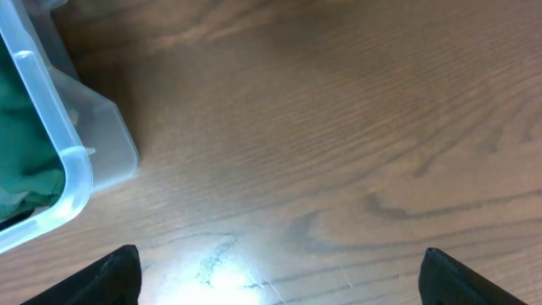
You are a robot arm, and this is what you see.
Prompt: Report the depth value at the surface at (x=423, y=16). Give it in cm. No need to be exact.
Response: 31 centimetres

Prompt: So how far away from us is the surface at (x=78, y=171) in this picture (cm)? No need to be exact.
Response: 18 centimetres

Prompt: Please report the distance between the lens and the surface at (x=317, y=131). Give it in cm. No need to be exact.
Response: 31 centimetres

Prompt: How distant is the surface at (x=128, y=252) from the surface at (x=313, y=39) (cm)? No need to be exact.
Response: 27 centimetres

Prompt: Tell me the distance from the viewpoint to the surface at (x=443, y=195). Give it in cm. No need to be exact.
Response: 31 centimetres

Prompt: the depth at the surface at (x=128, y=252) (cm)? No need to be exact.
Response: 9 centimetres

